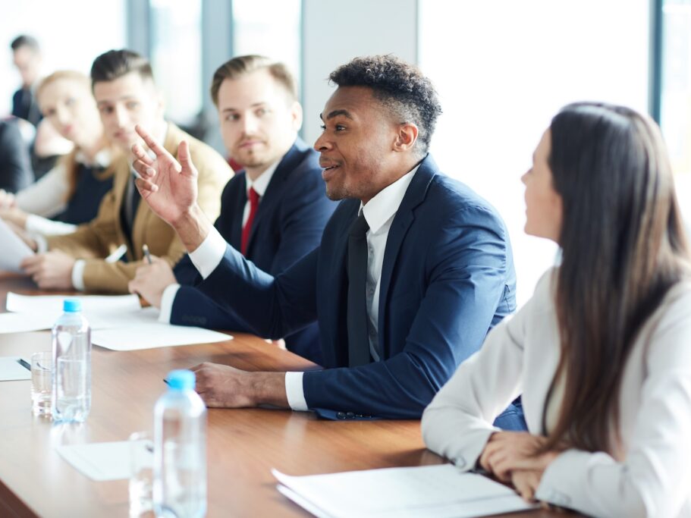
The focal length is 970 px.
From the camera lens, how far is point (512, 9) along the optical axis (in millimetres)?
4369

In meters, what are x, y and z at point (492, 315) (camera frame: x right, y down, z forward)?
(0.29, 0.11, 1.90)

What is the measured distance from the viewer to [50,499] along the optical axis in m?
1.32

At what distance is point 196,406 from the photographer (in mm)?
1194

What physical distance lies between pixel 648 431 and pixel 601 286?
0.67 ft

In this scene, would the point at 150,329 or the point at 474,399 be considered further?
the point at 150,329

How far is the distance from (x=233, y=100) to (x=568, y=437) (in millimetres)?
2088

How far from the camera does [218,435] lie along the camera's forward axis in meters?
1.62

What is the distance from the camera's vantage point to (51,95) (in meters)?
4.48

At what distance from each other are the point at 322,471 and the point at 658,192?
0.63m

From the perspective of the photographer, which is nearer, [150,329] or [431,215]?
[431,215]

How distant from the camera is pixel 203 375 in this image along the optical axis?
184 cm

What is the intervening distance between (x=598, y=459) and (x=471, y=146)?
3.41 metres

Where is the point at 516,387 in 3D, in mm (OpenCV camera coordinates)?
(275, 207, 1557)

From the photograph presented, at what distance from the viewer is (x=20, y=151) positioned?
5.38 metres

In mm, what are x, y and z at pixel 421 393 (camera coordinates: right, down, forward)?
(139, 245, 1766)

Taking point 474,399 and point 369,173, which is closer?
point 474,399

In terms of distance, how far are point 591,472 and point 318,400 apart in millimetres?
617

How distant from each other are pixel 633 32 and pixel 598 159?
108 inches

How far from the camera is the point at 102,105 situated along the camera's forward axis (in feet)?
12.1

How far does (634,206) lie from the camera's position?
130 centimetres

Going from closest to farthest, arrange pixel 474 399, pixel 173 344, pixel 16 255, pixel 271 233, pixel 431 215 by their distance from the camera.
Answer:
pixel 474 399, pixel 431 215, pixel 173 344, pixel 271 233, pixel 16 255

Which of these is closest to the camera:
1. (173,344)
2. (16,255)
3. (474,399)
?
(474,399)
